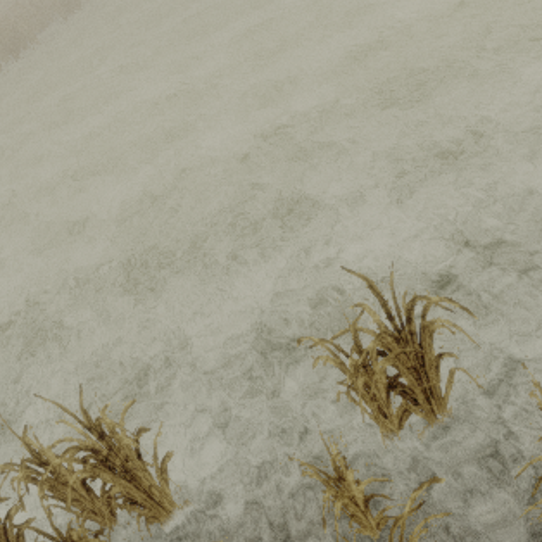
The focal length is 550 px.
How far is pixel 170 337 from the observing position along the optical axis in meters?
7.34

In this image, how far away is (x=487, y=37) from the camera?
9888 mm

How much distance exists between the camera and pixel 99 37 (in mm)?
24187

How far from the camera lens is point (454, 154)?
774 centimetres

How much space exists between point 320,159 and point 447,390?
547cm

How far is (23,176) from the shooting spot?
14710 mm

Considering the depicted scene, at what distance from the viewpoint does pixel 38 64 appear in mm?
25153

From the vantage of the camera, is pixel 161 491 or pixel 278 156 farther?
pixel 278 156

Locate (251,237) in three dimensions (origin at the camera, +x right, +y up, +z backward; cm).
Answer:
(-31, 52, -832)

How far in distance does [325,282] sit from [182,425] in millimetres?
2406

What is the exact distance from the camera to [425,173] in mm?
7694

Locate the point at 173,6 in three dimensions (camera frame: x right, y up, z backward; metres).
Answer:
(-4.07, 11.04, -22.67)

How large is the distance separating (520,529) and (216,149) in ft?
28.8

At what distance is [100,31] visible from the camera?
2485 cm

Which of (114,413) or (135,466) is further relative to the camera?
(114,413)

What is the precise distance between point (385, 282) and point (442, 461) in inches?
91.8

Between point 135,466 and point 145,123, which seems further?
point 145,123

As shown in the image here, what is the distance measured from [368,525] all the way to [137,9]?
1034 inches

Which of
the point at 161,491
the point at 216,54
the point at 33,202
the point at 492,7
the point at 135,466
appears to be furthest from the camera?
the point at 216,54

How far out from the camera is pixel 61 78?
2136 cm

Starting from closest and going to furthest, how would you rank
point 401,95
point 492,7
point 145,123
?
point 401,95
point 492,7
point 145,123

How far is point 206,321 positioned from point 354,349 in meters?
3.59

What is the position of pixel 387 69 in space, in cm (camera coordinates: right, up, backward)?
(223, 388, -1058)
